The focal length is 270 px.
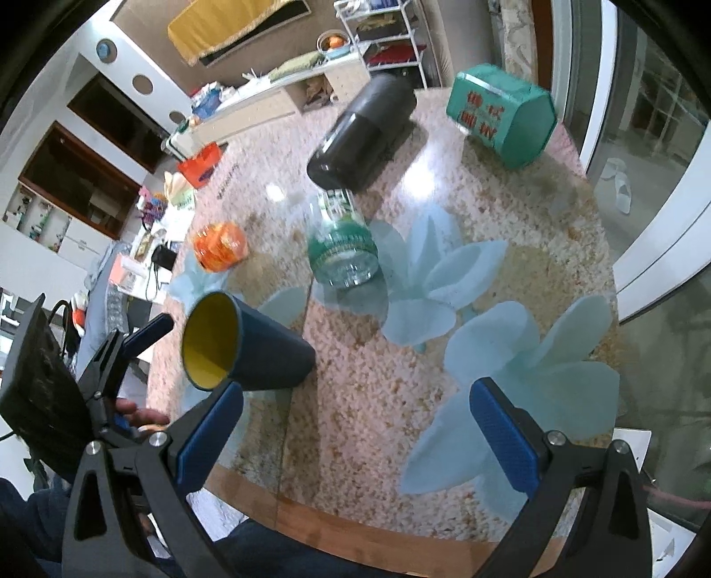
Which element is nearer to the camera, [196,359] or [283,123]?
[196,359]

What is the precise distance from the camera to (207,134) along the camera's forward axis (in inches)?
72.86

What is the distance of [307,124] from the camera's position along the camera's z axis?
415 mm

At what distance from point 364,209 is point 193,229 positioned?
0.351 meters

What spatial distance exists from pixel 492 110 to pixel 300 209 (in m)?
0.264

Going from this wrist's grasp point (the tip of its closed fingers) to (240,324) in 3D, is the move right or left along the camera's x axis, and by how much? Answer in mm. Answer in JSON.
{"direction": "left", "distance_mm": 79}

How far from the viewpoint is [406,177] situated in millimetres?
299

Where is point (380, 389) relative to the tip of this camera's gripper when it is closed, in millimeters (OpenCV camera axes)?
(19, 43, 109)

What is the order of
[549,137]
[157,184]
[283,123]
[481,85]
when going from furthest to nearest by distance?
[157,184] → [283,123] → [549,137] → [481,85]

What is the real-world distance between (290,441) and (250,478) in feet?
0.274

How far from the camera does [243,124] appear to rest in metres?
1.740

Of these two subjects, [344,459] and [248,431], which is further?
[248,431]

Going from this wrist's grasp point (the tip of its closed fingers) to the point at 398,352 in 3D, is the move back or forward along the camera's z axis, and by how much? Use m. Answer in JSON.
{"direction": "forward", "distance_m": 0.114}

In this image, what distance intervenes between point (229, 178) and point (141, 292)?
1.019 metres

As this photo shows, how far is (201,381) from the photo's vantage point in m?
0.182

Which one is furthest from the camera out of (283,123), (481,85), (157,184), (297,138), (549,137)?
(157,184)

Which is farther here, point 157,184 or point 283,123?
point 157,184

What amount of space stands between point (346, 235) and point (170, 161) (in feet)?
13.235

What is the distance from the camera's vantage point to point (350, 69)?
3.881 ft

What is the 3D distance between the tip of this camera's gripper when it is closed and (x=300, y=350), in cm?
12.7

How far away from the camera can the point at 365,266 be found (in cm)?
24.9

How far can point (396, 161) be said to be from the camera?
31.3 centimetres

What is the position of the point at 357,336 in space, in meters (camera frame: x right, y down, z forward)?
(-0.001, 0.033, 0.262)

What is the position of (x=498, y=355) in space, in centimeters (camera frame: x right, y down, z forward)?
(12.1, 4.6, 21.1)

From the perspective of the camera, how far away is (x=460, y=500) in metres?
0.180

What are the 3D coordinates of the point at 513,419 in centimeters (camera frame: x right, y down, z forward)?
(5.3, 4.0, 7.6)

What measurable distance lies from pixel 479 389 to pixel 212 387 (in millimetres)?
186
